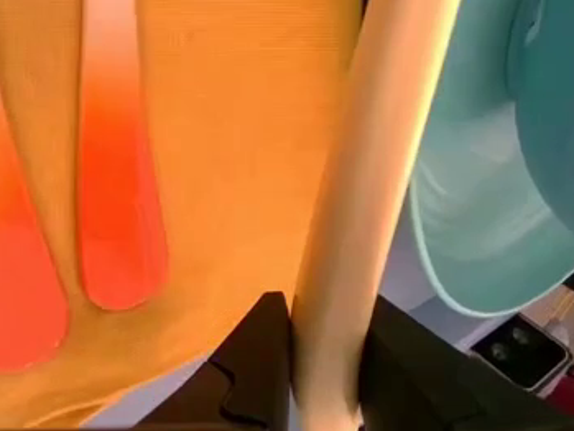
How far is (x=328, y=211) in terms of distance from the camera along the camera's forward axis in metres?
0.085

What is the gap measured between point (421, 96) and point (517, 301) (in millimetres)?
169

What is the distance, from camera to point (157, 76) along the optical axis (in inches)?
4.30

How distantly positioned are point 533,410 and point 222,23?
0.305 ft

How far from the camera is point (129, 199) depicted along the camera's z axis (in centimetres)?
11.6

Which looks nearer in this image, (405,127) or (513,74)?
(405,127)

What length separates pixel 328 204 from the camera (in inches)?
3.35

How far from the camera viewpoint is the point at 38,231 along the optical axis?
0.106m

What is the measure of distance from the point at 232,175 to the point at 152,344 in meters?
0.048

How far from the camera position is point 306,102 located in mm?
139

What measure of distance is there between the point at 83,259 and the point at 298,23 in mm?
73

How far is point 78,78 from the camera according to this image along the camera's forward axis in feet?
0.327

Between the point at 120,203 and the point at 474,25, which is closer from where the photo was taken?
the point at 120,203

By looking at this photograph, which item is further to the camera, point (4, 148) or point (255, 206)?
point (255, 206)

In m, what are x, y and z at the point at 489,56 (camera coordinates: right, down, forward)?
(0.068, -0.053, 0.182)

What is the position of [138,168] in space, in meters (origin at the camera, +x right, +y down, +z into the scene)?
(-0.032, -0.010, 0.114)

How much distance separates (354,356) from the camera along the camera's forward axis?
0.089 meters

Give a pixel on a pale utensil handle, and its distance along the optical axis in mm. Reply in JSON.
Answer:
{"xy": [367, 176], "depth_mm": 82}
